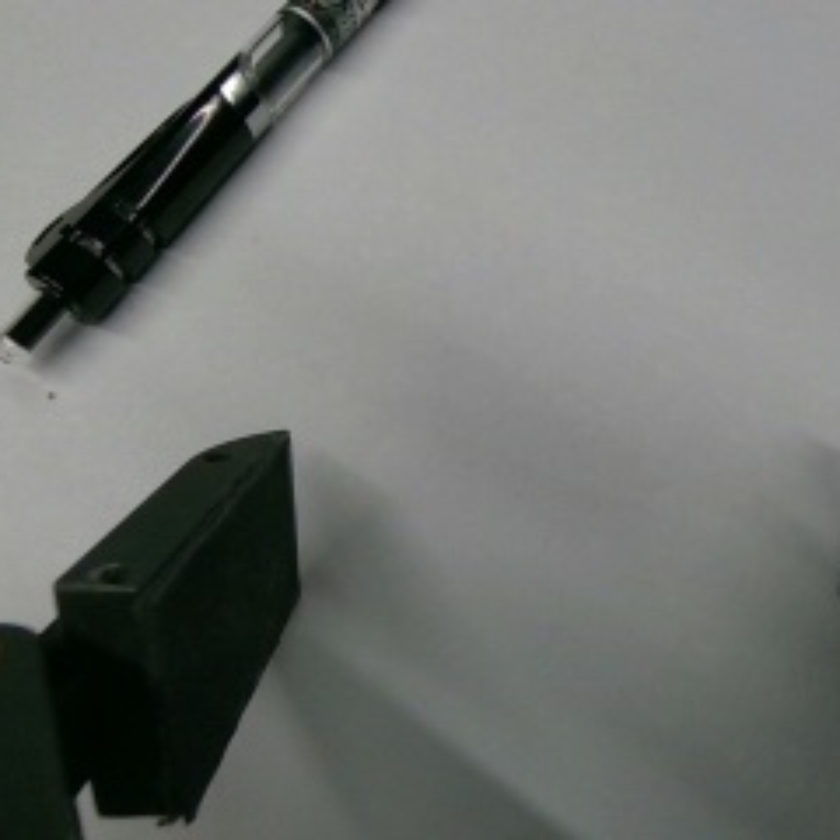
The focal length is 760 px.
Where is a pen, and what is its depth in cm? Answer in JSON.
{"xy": [96, 246], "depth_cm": 11.6}
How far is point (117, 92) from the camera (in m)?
0.144
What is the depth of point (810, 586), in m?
0.092
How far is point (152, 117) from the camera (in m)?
0.141
